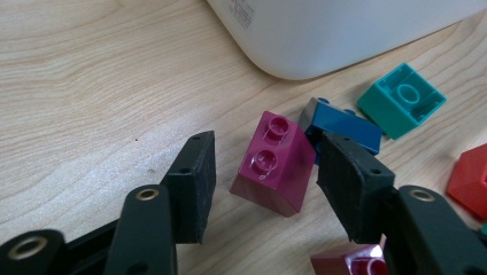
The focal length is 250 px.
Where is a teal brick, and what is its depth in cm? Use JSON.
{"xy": [401, 100], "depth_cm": 13.6}
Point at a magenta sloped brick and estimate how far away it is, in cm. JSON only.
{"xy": [275, 171], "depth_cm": 9.5}
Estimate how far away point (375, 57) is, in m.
0.179
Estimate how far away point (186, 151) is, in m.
0.082
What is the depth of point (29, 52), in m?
0.132
